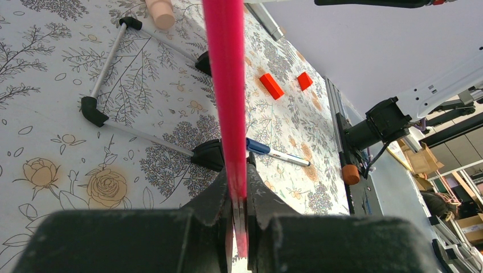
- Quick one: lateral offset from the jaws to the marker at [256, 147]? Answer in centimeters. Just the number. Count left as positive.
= -1.9
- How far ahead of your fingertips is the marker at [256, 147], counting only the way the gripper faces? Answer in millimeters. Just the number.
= 111
